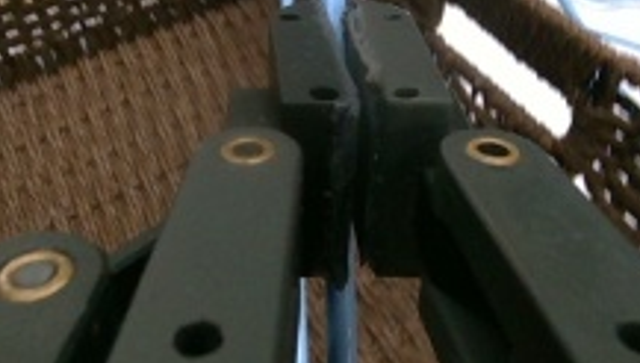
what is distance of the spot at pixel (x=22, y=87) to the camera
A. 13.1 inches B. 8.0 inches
A.

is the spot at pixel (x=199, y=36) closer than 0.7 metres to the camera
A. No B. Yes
B.

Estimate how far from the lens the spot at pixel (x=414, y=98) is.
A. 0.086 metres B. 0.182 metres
A.

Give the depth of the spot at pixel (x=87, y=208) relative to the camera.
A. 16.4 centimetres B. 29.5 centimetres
B.

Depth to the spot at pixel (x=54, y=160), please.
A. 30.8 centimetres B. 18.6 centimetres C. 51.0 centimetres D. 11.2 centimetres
A.

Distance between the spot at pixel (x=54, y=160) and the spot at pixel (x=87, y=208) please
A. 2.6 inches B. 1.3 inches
B.

